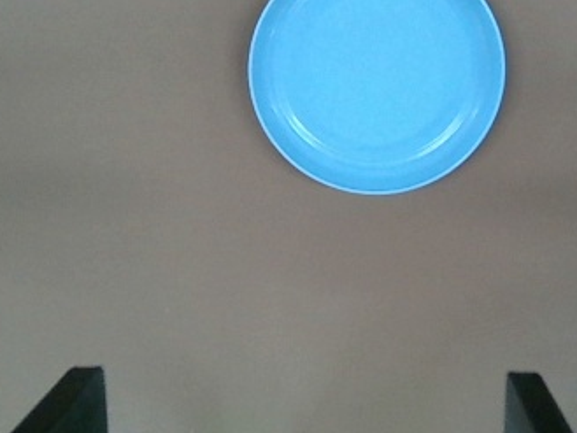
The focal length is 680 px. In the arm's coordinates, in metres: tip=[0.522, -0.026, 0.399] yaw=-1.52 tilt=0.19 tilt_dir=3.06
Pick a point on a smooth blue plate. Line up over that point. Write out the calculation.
Smooth blue plate: pixel (377, 69)
Going straight down, the gripper lands at: (350, 68)
Offset right in the picture ≈ 0.021 m
Offset up in the picture ≈ 0.000 m
Picture right, in the arm's axes = (cos(yaw), sin(yaw)) = (cos(-1.52), sin(-1.52)) = (0.051, -0.999)
Picture up, in the arm's axes = (-sin(yaw), cos(yaw)) = (0.999, 0.051)
Move = offset right × picture right + offset up × picture up = 0.021 × (0.051, -0.999) + 0.000 × (0.999, 0.051) = (0.001, -0.021) m
Target = tip + move = (0.522, -0.026) + (0.001, -0.021) = (0.523, -0.047) m
Distance to move = √(0.001² + (-0.021)²) = 0.021 m
Lined up before moving (within 0.02 m)? 0.021 ≥ 0.02, so no
